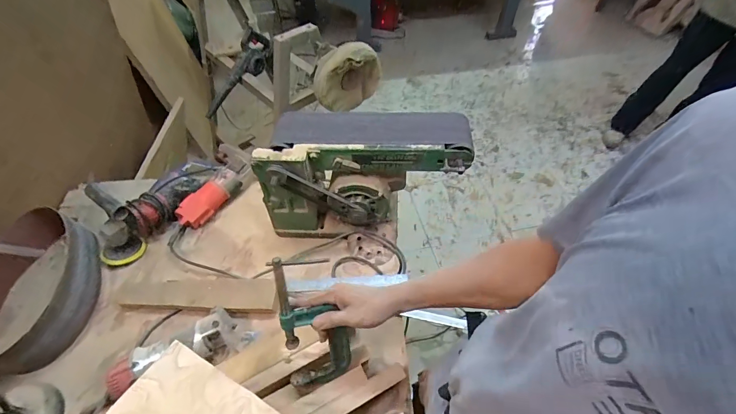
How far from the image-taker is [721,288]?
174 millimetres

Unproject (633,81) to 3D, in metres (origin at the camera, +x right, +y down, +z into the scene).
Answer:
(1.669, -0.790, 2.233)

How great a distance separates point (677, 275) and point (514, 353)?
0.537 feet

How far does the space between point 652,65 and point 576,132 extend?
0.644 metres

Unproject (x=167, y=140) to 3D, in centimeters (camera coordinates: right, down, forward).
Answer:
(-94.9, -31.6, 168.4)

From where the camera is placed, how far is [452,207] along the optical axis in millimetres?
1848

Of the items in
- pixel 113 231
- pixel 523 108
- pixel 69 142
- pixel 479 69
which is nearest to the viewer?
pixel 113 231

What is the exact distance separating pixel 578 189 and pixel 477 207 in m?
0.525

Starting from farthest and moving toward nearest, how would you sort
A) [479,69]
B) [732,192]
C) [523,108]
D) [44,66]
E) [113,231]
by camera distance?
[479,69] → [523,108] → [44,66] → [113,231] → [732,192]

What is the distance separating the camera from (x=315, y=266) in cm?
81.5

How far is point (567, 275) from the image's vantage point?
274 millimetres

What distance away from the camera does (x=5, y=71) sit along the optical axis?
1.225m

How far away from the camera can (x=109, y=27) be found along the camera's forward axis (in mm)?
1307

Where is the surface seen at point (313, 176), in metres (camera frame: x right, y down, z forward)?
(-0.110, -0.061, 0.717)

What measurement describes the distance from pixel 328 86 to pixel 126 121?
999 mm

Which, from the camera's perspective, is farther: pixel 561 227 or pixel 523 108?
pixel 523 108

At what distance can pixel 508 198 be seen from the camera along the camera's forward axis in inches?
72.92

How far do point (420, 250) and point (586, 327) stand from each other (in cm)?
140.9

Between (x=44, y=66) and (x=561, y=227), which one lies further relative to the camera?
(x=44, y=66)

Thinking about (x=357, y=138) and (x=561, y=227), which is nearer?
(x=561, y=227)

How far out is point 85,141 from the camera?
1.504 meters

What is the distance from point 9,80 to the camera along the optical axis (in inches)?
49.61

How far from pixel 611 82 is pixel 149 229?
8.596 feet
